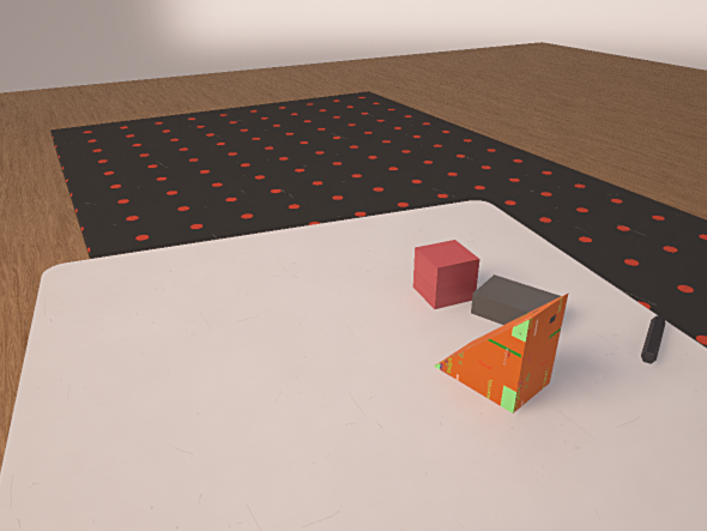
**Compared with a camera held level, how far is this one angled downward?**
28 deg

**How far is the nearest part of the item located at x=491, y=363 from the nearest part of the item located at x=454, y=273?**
4.6 centimeters

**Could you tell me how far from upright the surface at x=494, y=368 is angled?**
0 deg

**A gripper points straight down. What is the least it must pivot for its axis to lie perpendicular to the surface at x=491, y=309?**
90 deg

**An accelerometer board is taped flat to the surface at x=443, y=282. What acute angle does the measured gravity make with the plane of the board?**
0 deg

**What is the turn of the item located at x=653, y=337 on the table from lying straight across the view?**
59 deg

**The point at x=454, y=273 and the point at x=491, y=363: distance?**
10.7 centimeters

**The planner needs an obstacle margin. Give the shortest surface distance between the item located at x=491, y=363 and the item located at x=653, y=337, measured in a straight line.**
7.0 centimeters

